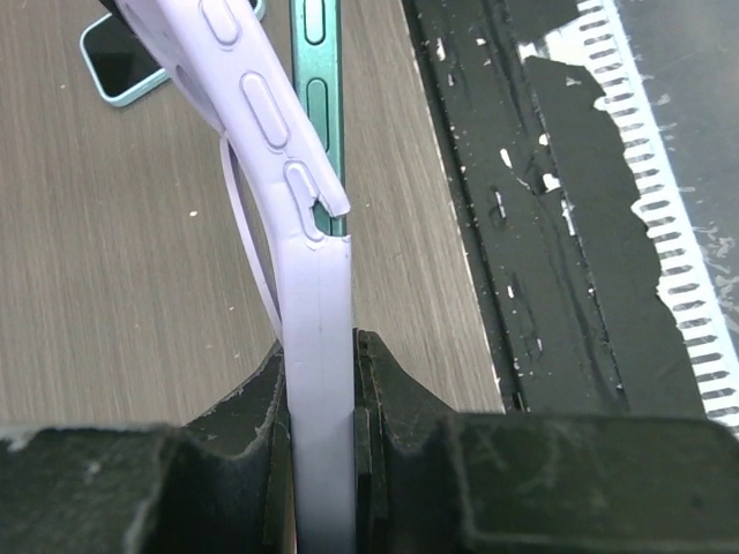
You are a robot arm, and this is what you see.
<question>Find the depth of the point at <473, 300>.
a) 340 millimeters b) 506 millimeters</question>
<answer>a</answer>
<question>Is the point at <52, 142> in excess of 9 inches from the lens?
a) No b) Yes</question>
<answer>b</answer>
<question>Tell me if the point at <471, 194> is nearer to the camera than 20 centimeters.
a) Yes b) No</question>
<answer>b</answer>
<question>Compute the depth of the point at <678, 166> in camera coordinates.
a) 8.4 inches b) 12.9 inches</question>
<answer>b</answer>
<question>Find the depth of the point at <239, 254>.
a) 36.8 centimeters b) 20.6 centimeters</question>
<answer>a</answer>
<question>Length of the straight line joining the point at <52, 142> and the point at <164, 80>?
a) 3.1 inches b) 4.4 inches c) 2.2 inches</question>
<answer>b</answer>
